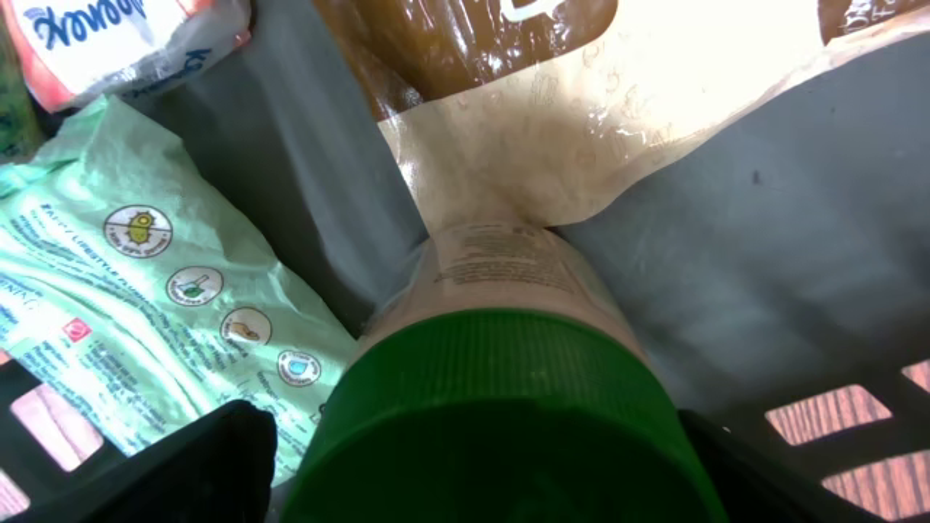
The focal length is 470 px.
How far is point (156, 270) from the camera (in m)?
0.112
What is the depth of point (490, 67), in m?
0.104
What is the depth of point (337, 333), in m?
0.143
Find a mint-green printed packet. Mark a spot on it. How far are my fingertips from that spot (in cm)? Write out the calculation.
Where the fingertips would meet: at (462, 430), depth ~ 9.5 cm
Mint-green printed packet: at (163, 321), depth ~ 12.3 cm
Forward = object depth - fingertip depth = 12.3 - 9.5 = 2.8 cm
Right of the fingertips ~ -7.9 cm
Down from the fingertips ~ -1.8 cm
Distance = sqrt(forward**2 + right**2 + down**2) = sqrt(2.8**2 + (-7.9)**2 + (-1.8)**2) = 8.6 cm
